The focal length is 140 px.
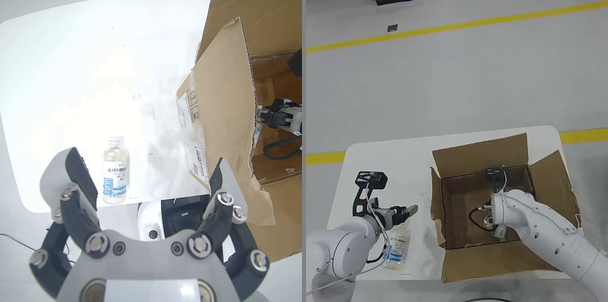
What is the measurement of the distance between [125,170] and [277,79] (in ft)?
1.617

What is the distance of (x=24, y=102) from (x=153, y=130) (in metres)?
0.382

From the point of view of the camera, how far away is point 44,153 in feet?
1.280

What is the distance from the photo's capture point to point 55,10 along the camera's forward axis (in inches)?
13.54

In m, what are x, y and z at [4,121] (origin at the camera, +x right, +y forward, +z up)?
(-0.431, 0.371, 0.089)

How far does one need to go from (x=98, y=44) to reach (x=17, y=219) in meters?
1.425

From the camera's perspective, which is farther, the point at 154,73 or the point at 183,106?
the point at 154,73

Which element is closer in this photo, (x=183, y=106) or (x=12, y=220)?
(x=183, y=106)

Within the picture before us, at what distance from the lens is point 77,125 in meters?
0.386

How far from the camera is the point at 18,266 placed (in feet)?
3.414

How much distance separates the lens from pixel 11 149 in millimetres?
382

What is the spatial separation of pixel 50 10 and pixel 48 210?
594 mm

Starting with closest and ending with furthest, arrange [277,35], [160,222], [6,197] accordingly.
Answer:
[277,35] < [160,222] < [6,197]

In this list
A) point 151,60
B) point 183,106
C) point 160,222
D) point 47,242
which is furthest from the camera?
point 160,222

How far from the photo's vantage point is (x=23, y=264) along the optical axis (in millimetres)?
1045

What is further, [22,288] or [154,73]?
[22,288]

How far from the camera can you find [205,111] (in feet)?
0.703

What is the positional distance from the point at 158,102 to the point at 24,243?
5.066 feet

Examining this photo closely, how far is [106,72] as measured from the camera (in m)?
0.373

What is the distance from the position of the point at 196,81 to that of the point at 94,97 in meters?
0.282

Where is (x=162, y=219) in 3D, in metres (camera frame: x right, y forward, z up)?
(0.059, 0.716, -0.365)

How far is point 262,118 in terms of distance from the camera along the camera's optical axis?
296 mm

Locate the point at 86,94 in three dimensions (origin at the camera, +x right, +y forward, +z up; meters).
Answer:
(-0.182, 0.377, 0.159)
